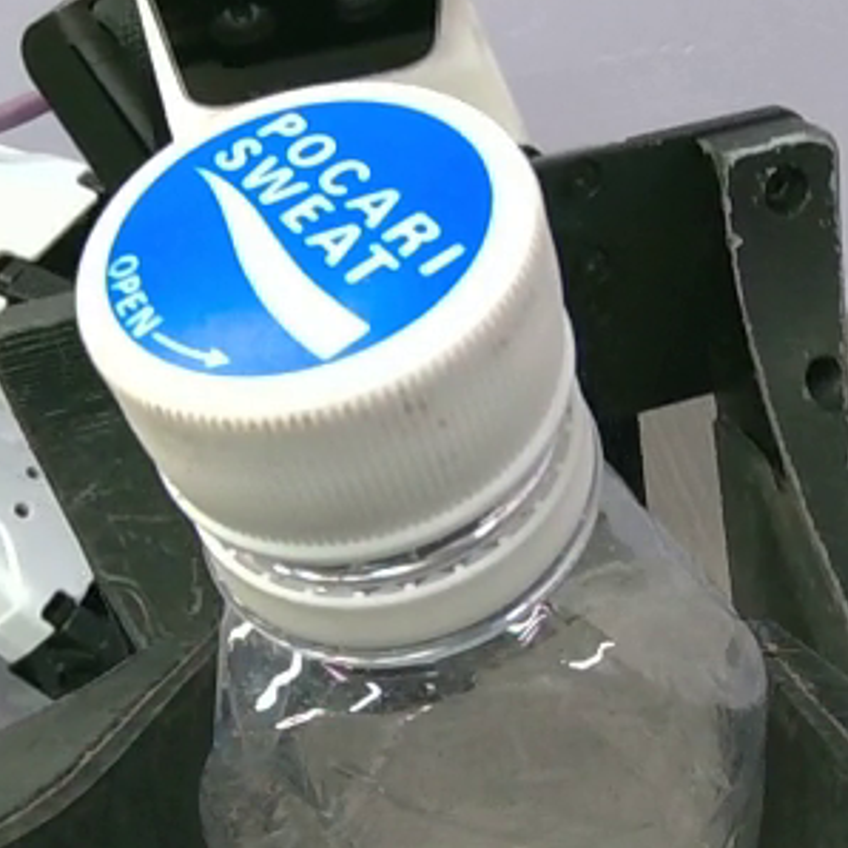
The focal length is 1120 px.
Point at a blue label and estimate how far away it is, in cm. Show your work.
Pixel: (314, 229)
Edge pixels: (112, 301), (488, 175)
Apparent span = √((488 − 112)² + (301 − 175)²) = 397 px
Real span ≈ 2.6 cm
Distance from the camera = focal length × real span / apparent span = 1120 × 2.6 / 397 = 7.3 cm
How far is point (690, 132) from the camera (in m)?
0.184
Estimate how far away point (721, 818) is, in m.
0.113
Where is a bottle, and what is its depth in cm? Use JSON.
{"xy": [485, 772], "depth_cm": 9.6}
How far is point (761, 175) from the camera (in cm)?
17.9
